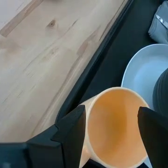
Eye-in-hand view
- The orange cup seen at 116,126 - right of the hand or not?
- Yes.
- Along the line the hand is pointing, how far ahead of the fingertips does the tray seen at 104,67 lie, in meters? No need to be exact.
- Still 0.18 meters.
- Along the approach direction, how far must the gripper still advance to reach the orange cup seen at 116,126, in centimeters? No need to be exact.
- Something like 10 centimeters.
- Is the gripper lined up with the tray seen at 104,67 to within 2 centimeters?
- Yes.
